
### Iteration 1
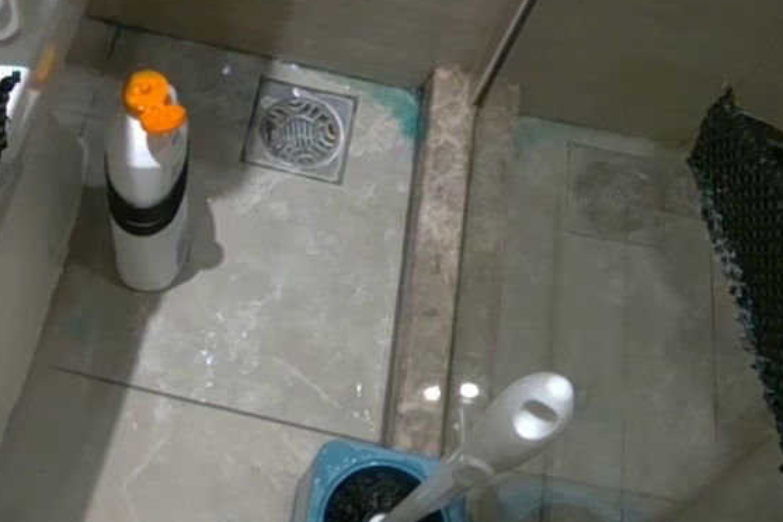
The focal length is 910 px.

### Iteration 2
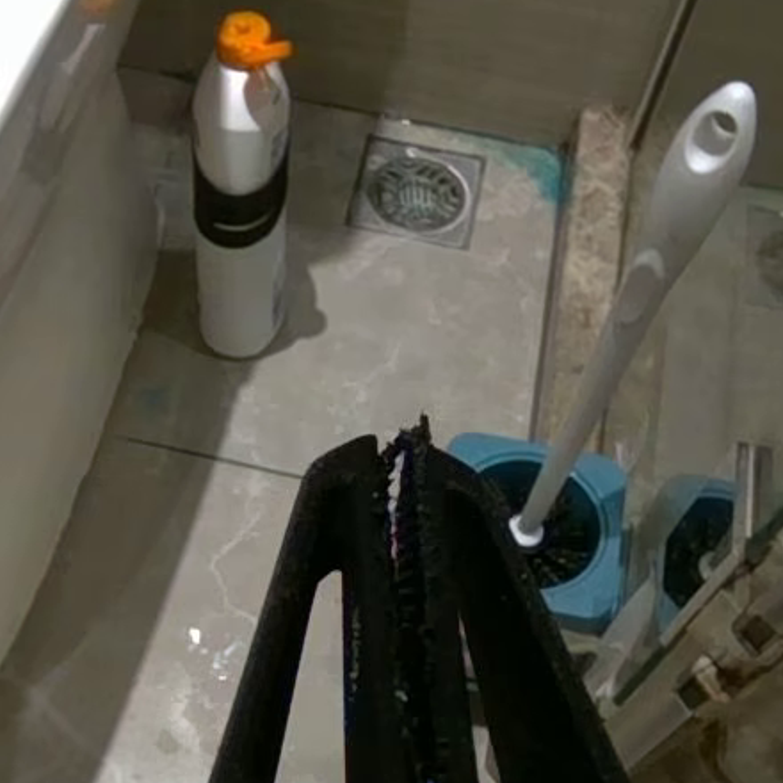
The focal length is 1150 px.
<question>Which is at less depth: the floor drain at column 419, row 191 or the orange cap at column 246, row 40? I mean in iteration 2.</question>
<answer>orange cap</answer>
